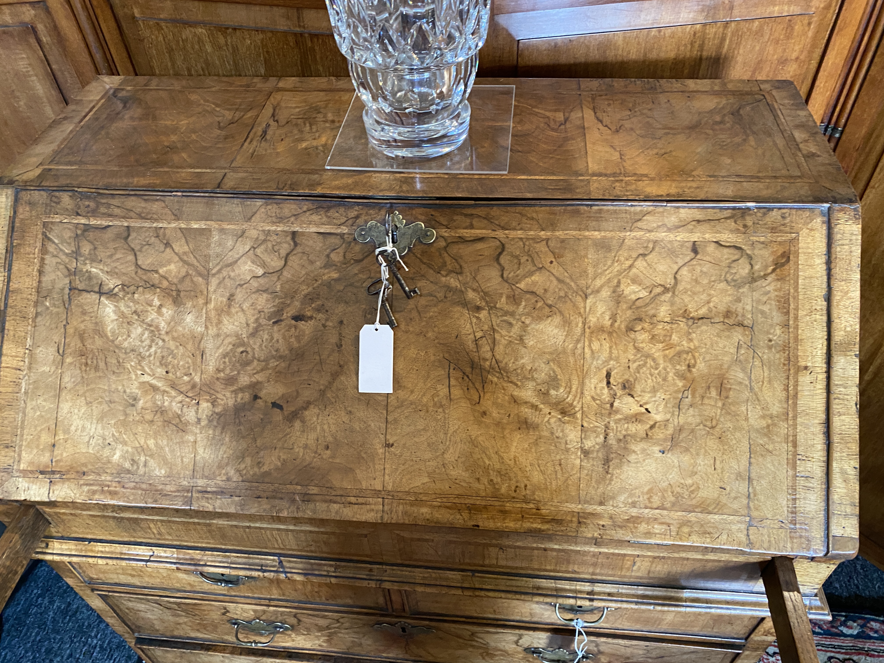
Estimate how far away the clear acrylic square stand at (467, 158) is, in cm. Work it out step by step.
Edges: (339, 129), (511, 129)
Real size ~ 29.0 cm
Apparent size = 511 - 339 = 172 px
Focal length ~ 620 px
Distance = focal length * real size / apparent size = 620 * 29.0 / 172 = 104.5 cm
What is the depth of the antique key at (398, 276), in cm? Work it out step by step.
Edges: (387, 253), (413, 296)
Real size ~ 7.7 cm
Apparent size = sqrt((413 - 387)**2 + (296 - 253)**2) = 50 px
Distance = focal length * real size / apparent size = 620 * 7.7 / 50 = 95.5 cm
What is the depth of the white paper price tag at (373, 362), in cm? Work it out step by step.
Edges: (376, 323), (375, 392)
Real size ~ 10.4 cm
Apparent size = sqrt((376 - 375)**2 + (392 - 323)**2) = 69 px
Distance = focal length * real size / apparent size = 620 * 10.4 / 69 = 93.4 cm
